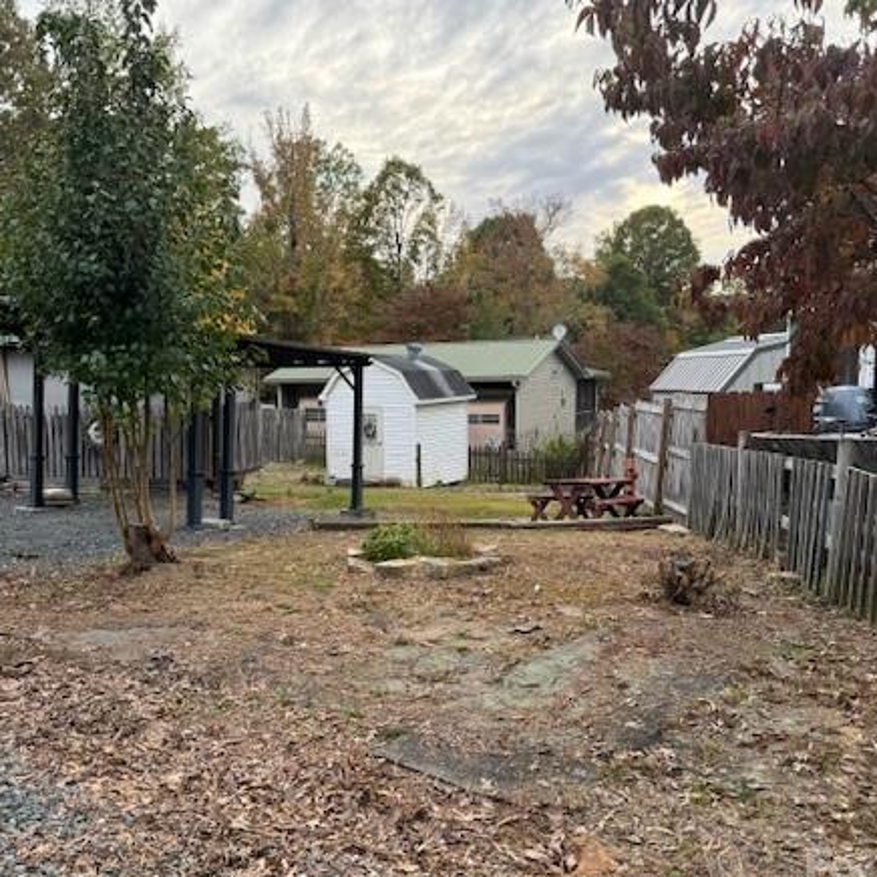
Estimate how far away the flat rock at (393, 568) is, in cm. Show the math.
Opposite edges: (374, 570), (417, 568)
Actual size ≈ 35.9 cm
Size in pixels = √((417 − 374)² + (570 − 568)²) = 43 px
Focal length ≈ 920 px
Depth = focal length × actual size / size in pixels = 920 × 35.9 / 43 = 768.1 cm
